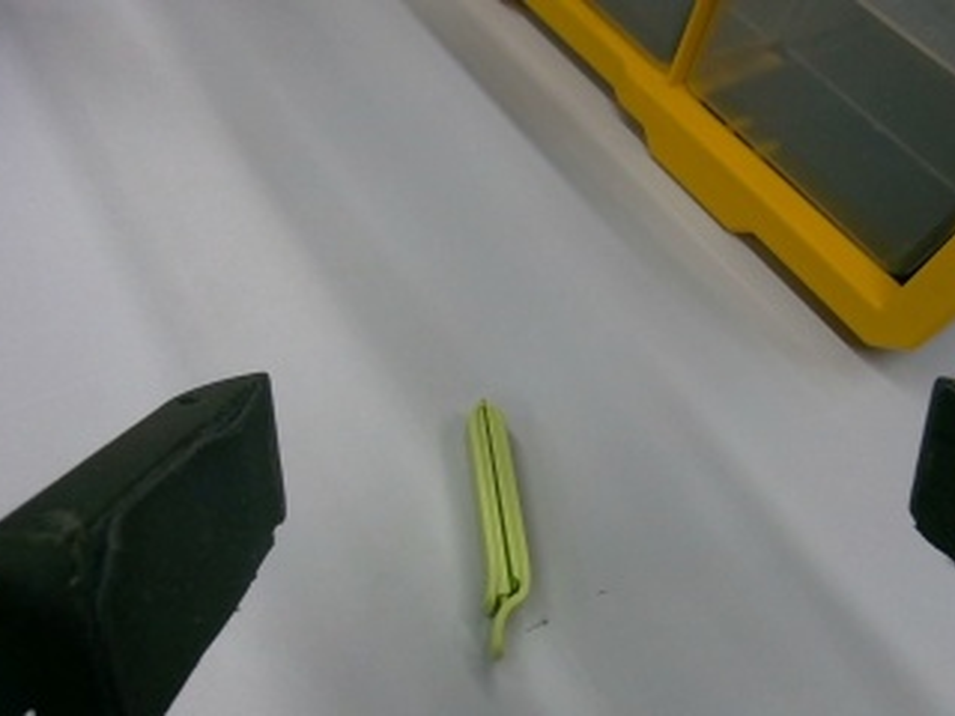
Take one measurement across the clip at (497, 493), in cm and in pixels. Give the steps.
Real size ≈ 5.7 cm
Edge pixels: (489, 403), (510, 614)
Size in the image = √((510 − 489)² + (614 − 403)²) = 212 px
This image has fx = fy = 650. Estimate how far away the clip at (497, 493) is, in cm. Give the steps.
Distance = focal length × real size ÷ size in the image = 650 × 5.7 ÷ 212 = 17.5 cm
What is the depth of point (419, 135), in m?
0.258
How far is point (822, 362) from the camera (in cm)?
22.9
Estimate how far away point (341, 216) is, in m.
0.229
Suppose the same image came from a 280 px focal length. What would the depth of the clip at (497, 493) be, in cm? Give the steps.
Distance = focal length × real size ÷ size in the image = 280 × 5.7 ÷ 212 = 7.5 cm
